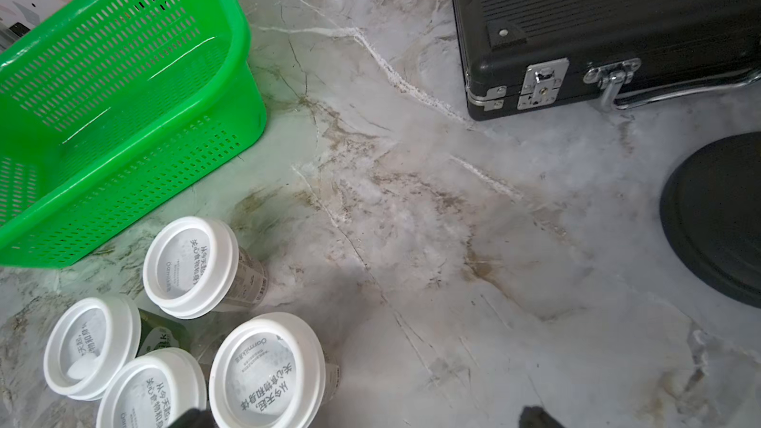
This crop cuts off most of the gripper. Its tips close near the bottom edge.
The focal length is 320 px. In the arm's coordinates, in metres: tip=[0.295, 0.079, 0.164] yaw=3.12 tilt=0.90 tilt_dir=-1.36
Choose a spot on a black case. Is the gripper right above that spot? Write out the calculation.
Black case: at (628, 31)
Spot straight below the gripper: (428, 403)
Offset right in the picture ≈ 0.154 m
Offset up in the picture ≈ 0.211 m
Picture right, in the arm's axes = (cos(yaw), sin(yaw)) = (cos(3.12), sin(3.12)) = (-1.000, 0.022)
Picture up, in the arm's axes = (-sin(yaw), cos(yaw)) = (-0.022, -1.000)
Move = offset right × picture right + offset up × picture up = 0.154 × (-1.000, 0.022) + 0.211 × (-0.022, -1.000) = (-0.159, -0.208) m
New position = tip + move = (0.295, 0.079) + (-0.159, -0.208) = (0.136, -0.129) m
Distance to move = √((-0.159)² + (-0.208)²) = 0.262 m
Lined up (within 0.02 m)? 0.262 ≥ 0.02, so no
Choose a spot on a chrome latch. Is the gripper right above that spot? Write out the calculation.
Chrome latch: at (542, 81)
Spot straight below the gripper: (428, 403)
Offset right in the picture ≈ 0.104 m
Offset up in the picture ≈ 0.201 m
Picture right, in the arm's axes = (cos(yaw), sin(yaw)) = (cos(3.12), sin(3.12)) = (-1.000, 0.022)
Picture up, in the arm's axes = (-sin(yaw), cos(yaw)) = (-0.022, -1.000)
Move = offset right × picture right + offset up × picture up = 0.104 × (-1.000, 0.022) + 0.201 × (-0.022, -1.000) = (-0.108, -0.199) m
New position = tip + move = (0.295, 0.079) + (-0.108, -0.199) = (0.187, -0.120) m
Distance to move = √((-0.108)² + (-0.199)²) = 0.226 m
Lined up (within 0.02 m)? 0.226 ≥ 0.02, so no
